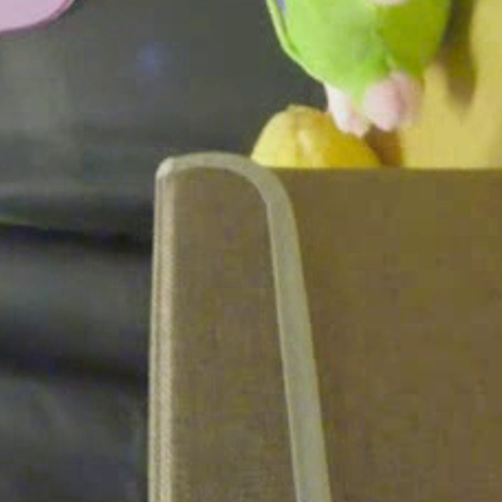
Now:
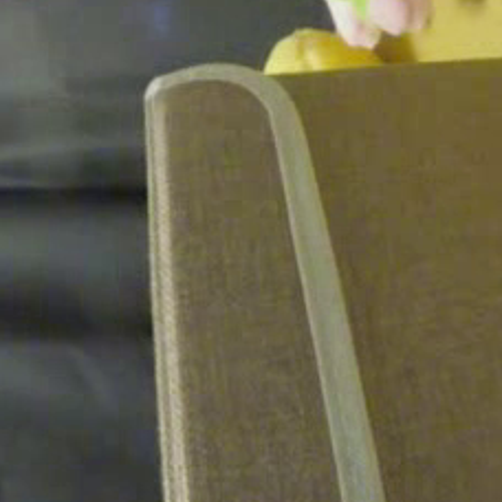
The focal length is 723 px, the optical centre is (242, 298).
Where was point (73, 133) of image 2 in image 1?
[62, 176]
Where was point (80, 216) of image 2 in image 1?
[59, 259]
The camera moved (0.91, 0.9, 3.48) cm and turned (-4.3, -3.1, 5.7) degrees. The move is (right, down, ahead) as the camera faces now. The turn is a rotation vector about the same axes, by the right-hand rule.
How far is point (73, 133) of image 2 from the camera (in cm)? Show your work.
Same point in image 1: (62, 176)
Lens distortion: too large to triangulate
Estimated depth ≈ 108.5 cm
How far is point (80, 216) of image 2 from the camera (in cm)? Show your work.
Same point in image 1: (59, 259)
Lens distortion: too large to triangulate
Estimated depth ≈ 106.9 cm
